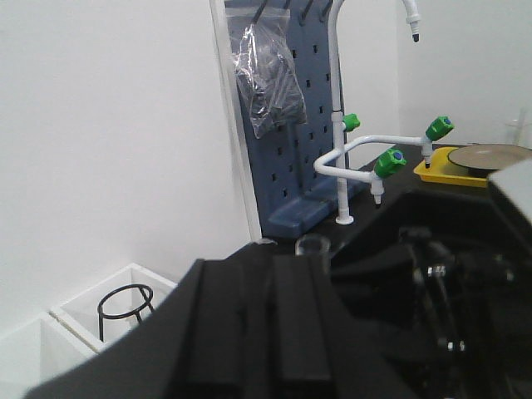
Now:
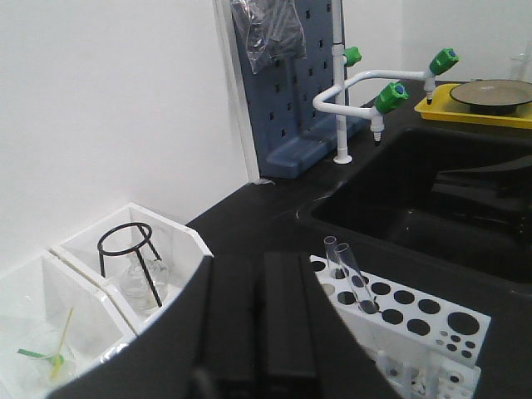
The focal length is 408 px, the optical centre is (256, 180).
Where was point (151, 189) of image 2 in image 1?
[154, 249]
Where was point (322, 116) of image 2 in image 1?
[323, 178]
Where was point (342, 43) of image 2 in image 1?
[341, 110]
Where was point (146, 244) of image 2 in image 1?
[147, 307]
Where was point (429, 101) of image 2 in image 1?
[427, 165]
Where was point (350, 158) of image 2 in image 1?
[351, 219]
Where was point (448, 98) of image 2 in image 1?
[446, 161]
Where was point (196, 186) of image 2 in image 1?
[198, 246]
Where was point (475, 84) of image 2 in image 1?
[472, 148]
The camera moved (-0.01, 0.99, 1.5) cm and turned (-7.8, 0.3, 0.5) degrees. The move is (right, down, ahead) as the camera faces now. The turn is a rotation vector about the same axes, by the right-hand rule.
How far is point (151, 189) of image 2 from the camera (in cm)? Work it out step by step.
Same point in image 1: (154, 249)
Lens distortion: small
Corrected for the turn = (154, 249) rotated by (7.8, -0.3, -0.5) degrees = (153, 194)
Shift in y = 194 - 189 = 5 px, too small to triangulate
Depth ≈ 79.4 cm
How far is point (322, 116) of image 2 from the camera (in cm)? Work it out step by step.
Same point in image 1: (323, 178)
Lens distortion: small
Corrected for the turn = (323, 178) rotated by (7.8, -0.3, -0.5) degrees = (321, 122)
Shift in y = 122 - 116 = 6 px, too small to triangulate
Depth ≈ 114.9 cm
